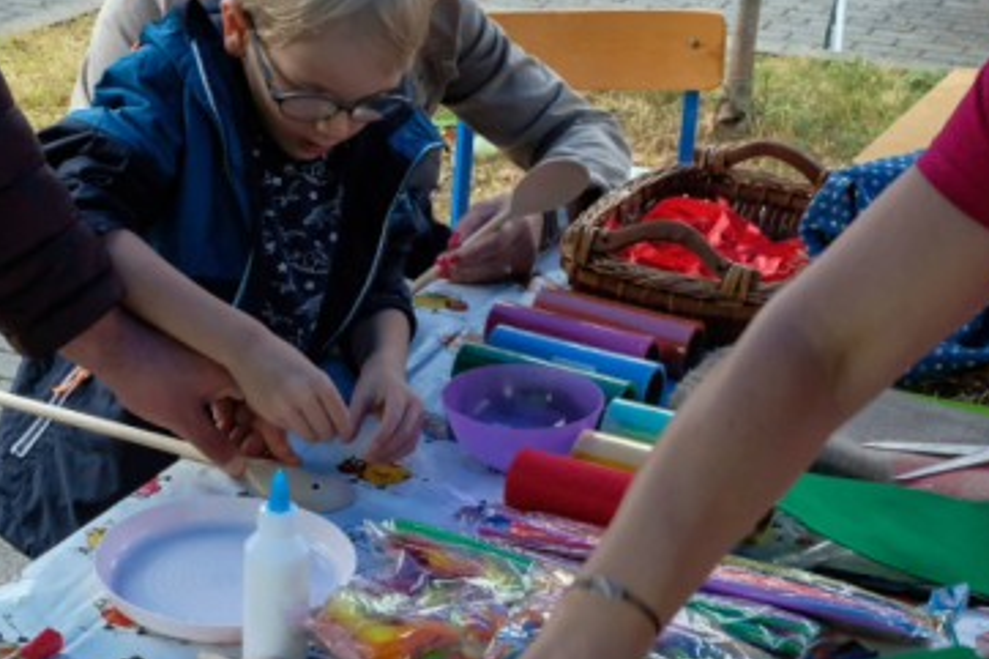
the depth at the white paper plate? Tell me briefly.
I'd estimate 6.1 ft.
Need the white paper plate's length. Tell me briefly.
around 0.6 ft
